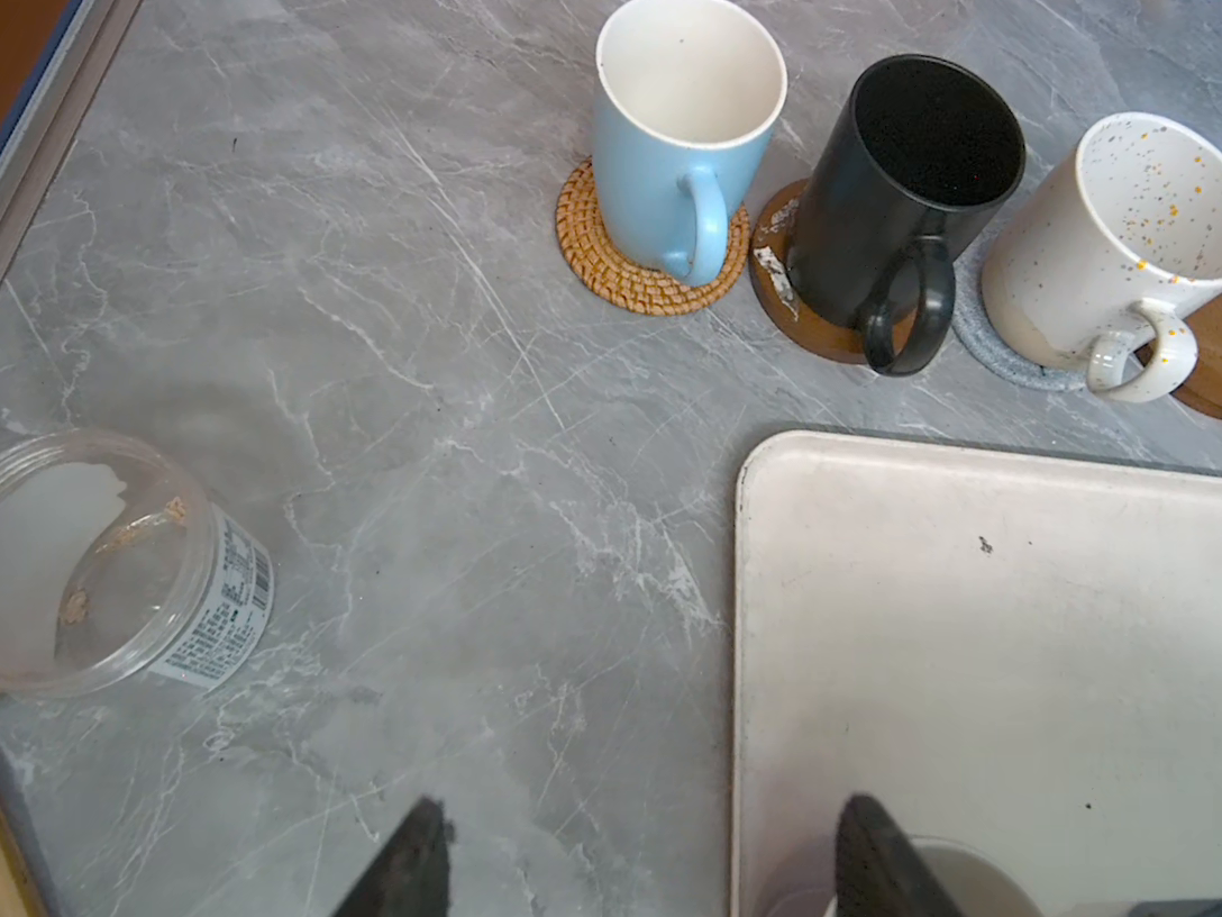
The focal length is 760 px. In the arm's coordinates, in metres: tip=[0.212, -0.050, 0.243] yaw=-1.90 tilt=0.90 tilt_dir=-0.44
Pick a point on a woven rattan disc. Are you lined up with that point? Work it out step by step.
Woven rattan disc: pixel (647, 291)
Spot straight below the gripper: (558, 803)
Offset right in the picture ~ 0.037 m
Offset up in the picture ~ 0.227 m
Picture right, in the arm's axes = (cos(yaw), sin(yaw)) = (cos(-1.90), sin(-1.90)) = (-0.323, -0.946)
Picture up, in the arm's axes = (-sin(yaw), cos(yaw)) = (0.946, -0.323)
Move = offset right * picture right + offset up * picture up = 0.037 * (-0.323, -0.946) + 0.227 * (0.946, -0.323) = (0.203, -0.108) m
Goal = tip + move = (0.212, -0.050) + (0.203, -0.108) = (0.415, -0.158) m
Distance to move = sqrt(0.203**2 + (-0.108)**2) = 0.230 m
Lined up (within 0.02 m)? 0.230 >= 0.02, so no
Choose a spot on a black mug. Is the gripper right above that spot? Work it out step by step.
Black mug: pixel (924, 151)
Spot straight below the gripper: (558, 803)
Offset right in the picture ~ 0.169 m
Offset up in the picture ~ 0.275 m
Picture right, in the arm's axes = (cos(yaw), sin(yaw)) = (cos(-1.90), sin(-1.90)) = (-0.323, -0.946)
Picture up, in the arm's axes = (-sin(yaw), cos(yaw)) = (0.946, -0.323)
Move = offset right * picture right + offset up * picture up = 0.169 * (-0.323, -0.946) + 0.275 * (0.946, -0.323) = (0.206, -0.249) m
Goal = tip + move = (0.212, -0.050) + (0.206, -0.249) = (0.418, -0.299) m
Distance to move = sqrt(0.206**2 + (-0.249)**2) = 0.323 m
Lined up (within 0.02 m)? 0.323 >= 0.02, so no
